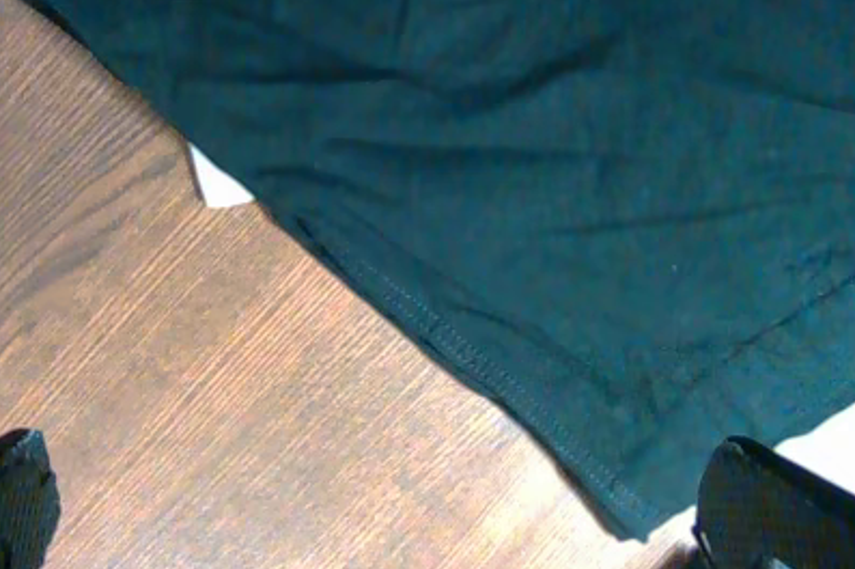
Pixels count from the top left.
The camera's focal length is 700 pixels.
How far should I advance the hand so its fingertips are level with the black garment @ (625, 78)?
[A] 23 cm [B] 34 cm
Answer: A
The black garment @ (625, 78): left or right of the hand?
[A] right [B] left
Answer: A
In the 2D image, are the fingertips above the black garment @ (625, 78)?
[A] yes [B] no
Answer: B
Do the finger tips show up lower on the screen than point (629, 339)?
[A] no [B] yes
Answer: B
